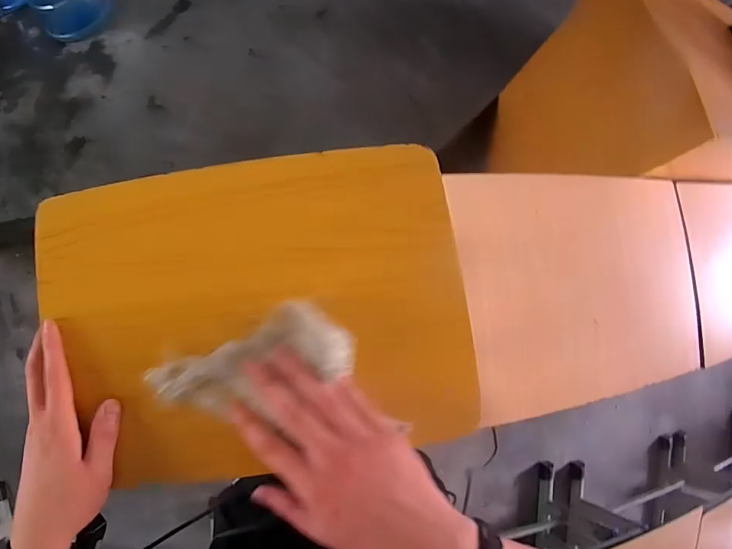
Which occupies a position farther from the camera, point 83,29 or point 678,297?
point 83,29

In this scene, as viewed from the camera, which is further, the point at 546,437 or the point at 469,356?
the point at 546,437

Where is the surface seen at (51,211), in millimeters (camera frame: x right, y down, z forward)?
(-247, -53, 311)

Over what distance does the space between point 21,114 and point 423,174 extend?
1404 mm

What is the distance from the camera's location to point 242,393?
315mm

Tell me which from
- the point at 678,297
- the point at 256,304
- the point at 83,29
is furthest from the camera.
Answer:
the point at 83,29

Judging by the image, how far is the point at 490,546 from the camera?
0.285m

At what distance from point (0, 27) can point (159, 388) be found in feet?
5.824

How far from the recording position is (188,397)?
0.312 m

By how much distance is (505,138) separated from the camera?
4.269 feet

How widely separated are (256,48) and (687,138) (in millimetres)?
1207

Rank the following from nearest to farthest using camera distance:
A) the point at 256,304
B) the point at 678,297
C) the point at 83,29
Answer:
the point at 256,304 < the point at 678,297 < the point at 83,29

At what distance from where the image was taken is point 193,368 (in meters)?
0.315

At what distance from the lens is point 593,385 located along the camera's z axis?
2.773 ft

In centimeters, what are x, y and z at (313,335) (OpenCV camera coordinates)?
(-3.4, 4.0, 30.5)

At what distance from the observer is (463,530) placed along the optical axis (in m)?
0.279

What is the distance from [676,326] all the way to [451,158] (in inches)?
32.87

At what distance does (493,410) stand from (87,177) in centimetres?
120.8

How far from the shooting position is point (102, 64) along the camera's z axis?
4.029 feet

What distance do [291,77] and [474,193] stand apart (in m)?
0.795

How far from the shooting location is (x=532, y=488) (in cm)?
150.0

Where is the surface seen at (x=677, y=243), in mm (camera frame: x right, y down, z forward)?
(747, -80, 939)

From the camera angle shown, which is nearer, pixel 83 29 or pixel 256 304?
pixel 256 304
